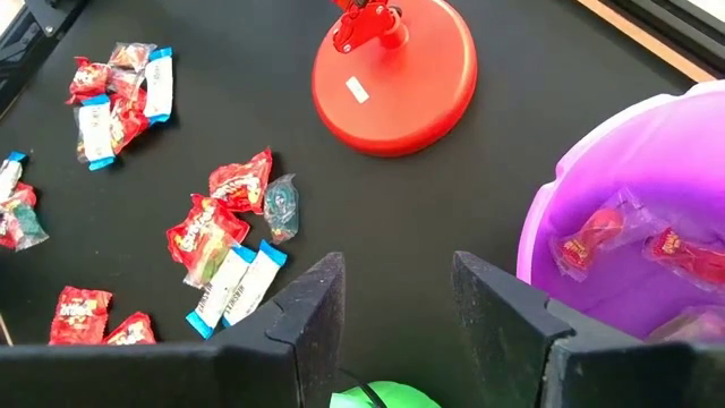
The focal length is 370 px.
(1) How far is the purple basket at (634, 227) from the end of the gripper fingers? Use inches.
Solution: 8.9 inches
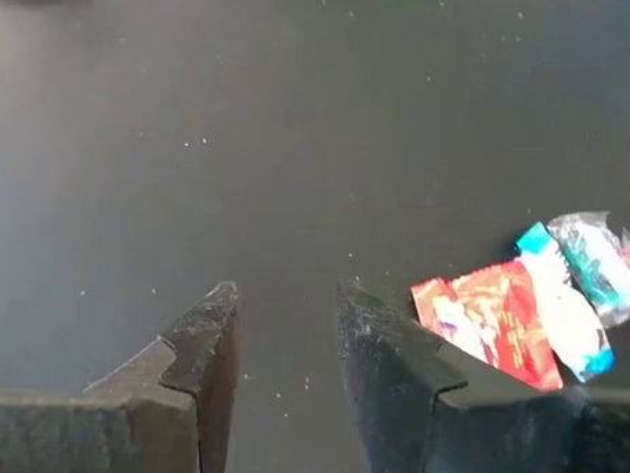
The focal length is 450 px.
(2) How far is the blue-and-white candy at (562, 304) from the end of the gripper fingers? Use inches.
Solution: 9.3 inches
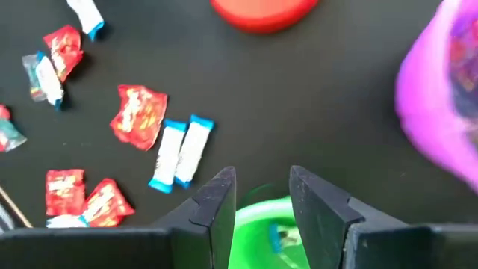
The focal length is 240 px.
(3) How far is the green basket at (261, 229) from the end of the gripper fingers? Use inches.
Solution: 7.6 inches
